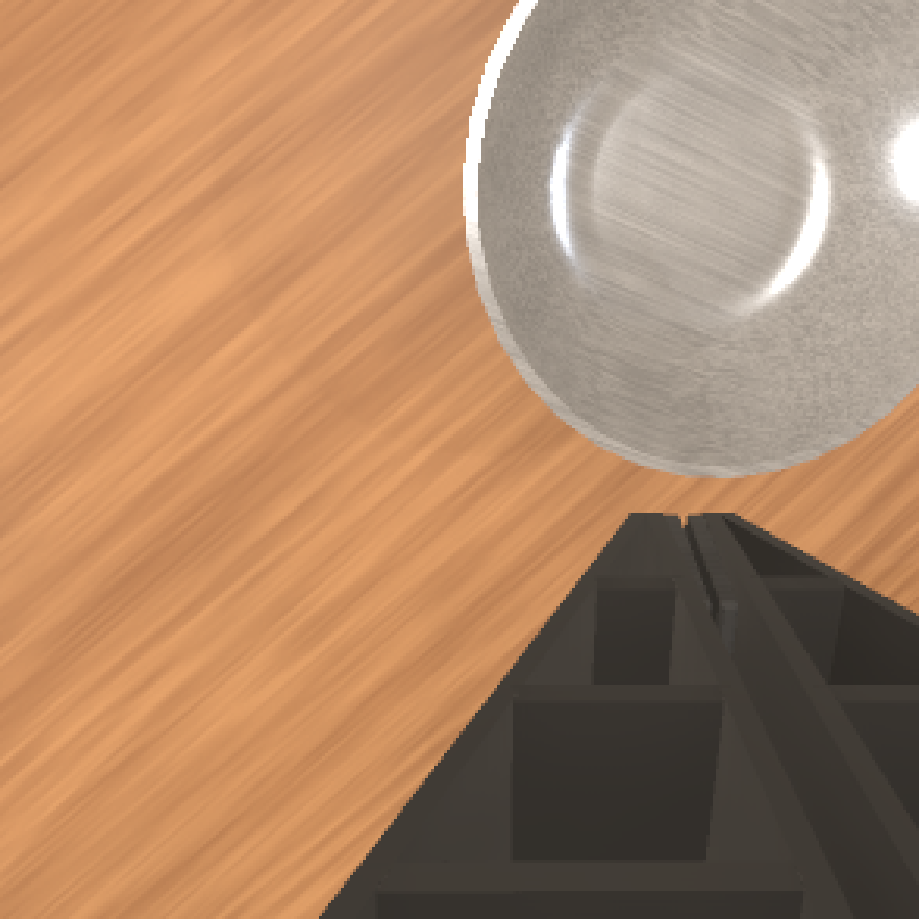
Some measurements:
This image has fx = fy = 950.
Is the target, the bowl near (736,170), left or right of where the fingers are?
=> right
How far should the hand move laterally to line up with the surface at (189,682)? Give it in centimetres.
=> 10.0 centimetres to the left
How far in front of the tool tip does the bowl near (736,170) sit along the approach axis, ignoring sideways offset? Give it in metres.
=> ~0.164 metres
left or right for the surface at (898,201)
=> right
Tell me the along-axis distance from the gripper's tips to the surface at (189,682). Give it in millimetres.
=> ~111 millimetres
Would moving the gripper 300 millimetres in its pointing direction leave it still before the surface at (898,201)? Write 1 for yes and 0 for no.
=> 0
